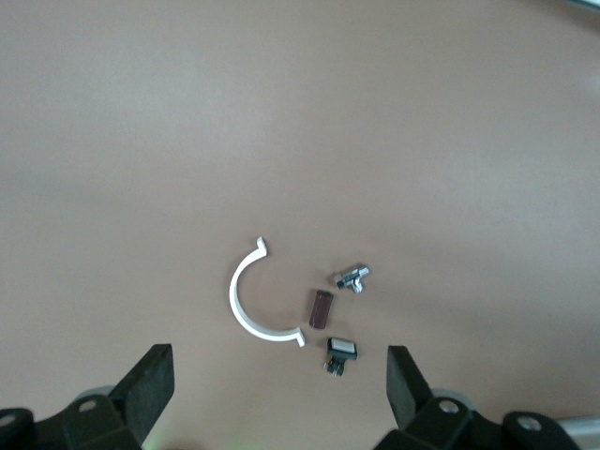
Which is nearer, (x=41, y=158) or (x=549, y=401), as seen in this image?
(x=41, y=158)

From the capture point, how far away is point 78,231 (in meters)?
0.61

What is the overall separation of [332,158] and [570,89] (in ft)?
1.29

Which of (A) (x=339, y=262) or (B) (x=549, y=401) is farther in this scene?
(B) (x=549, y=401)

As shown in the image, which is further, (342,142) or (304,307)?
(304,307)

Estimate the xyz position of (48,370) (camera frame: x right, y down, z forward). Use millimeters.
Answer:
(-467, 260, 660)

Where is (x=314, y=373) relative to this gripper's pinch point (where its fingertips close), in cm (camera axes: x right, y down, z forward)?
(3.1, 20.2, 49.7)

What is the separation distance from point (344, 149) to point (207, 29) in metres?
0.28

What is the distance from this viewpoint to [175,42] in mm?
561

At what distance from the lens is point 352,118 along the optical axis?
0.58 metres

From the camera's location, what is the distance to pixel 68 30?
0.56m

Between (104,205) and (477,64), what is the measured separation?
2.126 feet

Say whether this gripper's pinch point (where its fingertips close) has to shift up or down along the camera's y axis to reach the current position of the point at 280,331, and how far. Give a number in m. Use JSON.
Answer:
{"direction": "down", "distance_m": 0.120}

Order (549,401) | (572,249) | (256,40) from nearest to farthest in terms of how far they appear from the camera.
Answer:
(256,40) → (572,249) → (549,401)

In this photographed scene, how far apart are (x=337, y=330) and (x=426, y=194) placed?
0.920ft

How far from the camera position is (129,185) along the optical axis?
600 mm

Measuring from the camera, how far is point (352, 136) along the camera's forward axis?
0.59m

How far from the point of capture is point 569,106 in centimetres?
57.8

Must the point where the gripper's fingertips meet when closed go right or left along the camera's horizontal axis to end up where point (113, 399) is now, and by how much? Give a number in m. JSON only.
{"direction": "left", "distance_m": 0.051}

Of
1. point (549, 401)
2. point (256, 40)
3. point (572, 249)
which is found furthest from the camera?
point (549, 401)

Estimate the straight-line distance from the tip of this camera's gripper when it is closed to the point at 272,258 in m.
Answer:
0.46

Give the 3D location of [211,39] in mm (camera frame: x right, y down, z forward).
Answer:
(-142, -294, 560)

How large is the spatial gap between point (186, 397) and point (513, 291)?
24.47 inches

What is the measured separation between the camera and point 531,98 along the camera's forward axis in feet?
1.89

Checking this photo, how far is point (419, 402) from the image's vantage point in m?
0.11

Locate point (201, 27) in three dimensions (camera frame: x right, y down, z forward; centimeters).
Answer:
(-15.7, -31.1, 55.7)

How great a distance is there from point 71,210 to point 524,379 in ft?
2.81
